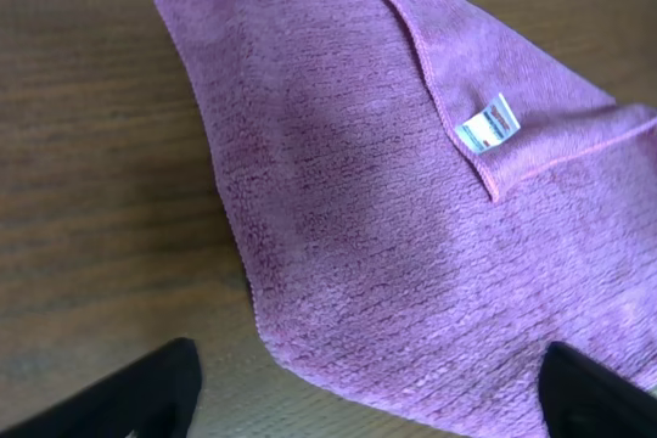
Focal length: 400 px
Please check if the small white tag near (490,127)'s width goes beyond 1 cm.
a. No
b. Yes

b

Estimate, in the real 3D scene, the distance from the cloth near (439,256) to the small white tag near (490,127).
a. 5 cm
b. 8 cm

b

